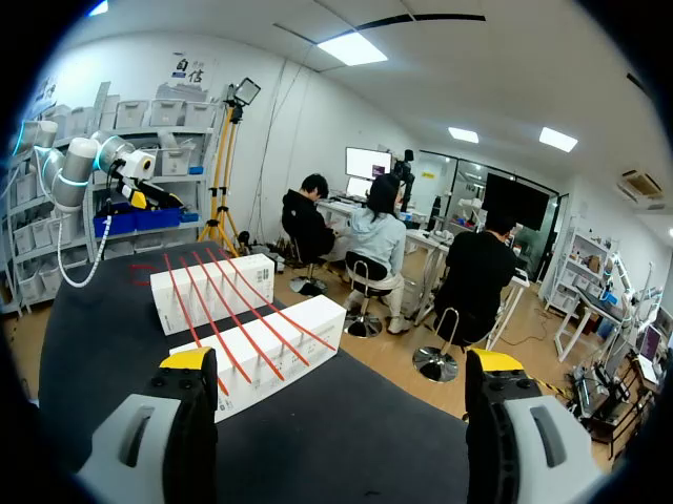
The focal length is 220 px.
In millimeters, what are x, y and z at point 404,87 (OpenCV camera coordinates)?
(908, -2469, 2447)

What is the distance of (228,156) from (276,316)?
6.958 ft

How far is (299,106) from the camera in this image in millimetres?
2461

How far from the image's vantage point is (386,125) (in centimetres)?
403.6

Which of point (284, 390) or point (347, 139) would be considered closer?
point (284, 390)

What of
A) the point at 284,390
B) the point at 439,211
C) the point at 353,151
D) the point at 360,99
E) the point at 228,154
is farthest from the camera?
the point at 439,211

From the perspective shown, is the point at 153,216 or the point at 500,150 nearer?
the point at 153,216

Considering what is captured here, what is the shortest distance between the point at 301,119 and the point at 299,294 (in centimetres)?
230.9

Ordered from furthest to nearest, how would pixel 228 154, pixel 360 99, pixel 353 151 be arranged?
pixel 360 99
pixel 353 151
pixel 228 154

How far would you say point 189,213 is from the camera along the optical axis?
64.49 inches

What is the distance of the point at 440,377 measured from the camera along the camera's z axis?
1.286 m

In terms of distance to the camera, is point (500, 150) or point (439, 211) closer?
point (500, 150)

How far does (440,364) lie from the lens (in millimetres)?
1373

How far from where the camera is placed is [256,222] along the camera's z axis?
2.685 meters

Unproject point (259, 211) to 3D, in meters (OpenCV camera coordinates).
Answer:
(-1.060, -0.579, 2.664)

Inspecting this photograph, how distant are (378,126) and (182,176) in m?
3.736

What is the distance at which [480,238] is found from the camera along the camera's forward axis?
1.067 m

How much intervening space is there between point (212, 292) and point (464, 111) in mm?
3870

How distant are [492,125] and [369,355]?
150.00 inches

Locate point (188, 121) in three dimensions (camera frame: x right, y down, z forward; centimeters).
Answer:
(-126.7, -112.2, 124.4)

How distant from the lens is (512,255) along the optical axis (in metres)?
0.976

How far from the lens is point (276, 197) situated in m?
2.793

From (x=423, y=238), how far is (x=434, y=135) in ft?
13.523
